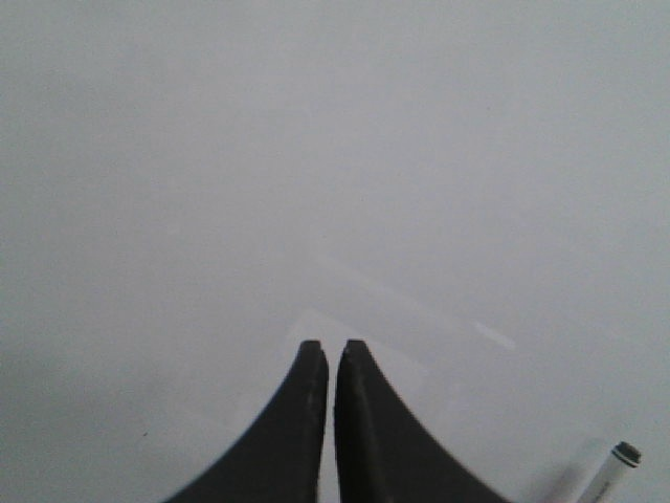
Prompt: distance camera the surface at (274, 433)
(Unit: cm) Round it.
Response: 8 centimeters

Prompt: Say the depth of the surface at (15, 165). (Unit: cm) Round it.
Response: 25 centimeters

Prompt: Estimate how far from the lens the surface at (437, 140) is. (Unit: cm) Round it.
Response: 28 centimeters

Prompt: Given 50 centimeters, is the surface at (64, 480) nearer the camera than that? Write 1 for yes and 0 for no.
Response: 1

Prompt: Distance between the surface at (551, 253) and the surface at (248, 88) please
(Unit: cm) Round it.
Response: 19 centimeters

